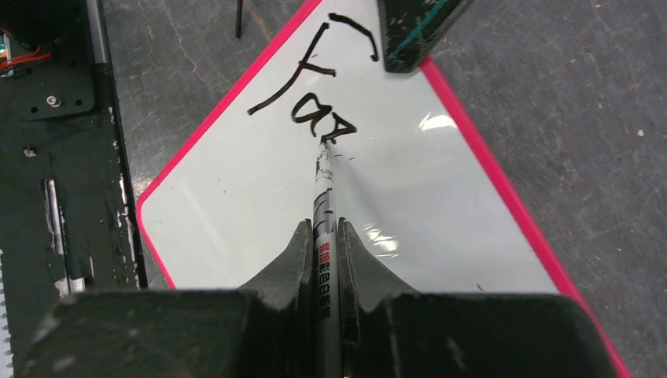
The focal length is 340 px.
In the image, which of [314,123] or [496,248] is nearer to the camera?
[496,248]

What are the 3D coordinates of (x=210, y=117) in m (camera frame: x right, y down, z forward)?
(-0.079, -0.047, 0.220)

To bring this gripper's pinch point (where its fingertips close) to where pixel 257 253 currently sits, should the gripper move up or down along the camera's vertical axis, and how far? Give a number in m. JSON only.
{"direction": "down", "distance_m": 0.028}

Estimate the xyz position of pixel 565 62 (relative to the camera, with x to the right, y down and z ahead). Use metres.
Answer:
(0.269, -0.147, 0.387)

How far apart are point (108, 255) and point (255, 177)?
0.683 feet

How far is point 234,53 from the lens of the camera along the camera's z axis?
35.6cm

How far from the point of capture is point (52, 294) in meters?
0.309

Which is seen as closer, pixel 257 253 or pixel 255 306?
pixel 255 306

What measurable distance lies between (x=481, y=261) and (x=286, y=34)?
14.8 cm

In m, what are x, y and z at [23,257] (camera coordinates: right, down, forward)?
(-0.285, 0.063, 0.312)

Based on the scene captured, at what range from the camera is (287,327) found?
2.48 inches

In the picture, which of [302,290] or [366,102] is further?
[366,102]

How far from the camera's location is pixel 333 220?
0.426 ft

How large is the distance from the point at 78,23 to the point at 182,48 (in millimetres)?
99

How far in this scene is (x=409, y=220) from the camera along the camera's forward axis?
0.550 ft

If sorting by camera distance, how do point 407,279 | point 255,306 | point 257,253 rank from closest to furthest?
point 255,306 < point 407,279 < point 257,253

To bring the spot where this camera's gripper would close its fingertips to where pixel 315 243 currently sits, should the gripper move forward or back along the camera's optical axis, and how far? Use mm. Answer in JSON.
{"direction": "back", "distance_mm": 27}

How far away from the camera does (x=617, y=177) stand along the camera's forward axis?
0.375 meters

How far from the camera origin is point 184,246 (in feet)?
0.910

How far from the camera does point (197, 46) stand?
1.161 feet

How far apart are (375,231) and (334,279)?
0.247 ft

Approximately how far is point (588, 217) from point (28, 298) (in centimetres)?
56.3

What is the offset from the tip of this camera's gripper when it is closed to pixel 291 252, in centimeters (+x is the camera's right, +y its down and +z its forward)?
(-1.1, 0.2, -4.5)

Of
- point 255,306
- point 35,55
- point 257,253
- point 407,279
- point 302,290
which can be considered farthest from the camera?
point 35,55

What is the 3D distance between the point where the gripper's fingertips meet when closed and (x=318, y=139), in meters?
0.056

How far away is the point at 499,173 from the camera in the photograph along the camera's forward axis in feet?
0.470

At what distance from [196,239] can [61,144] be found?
18.7 cm
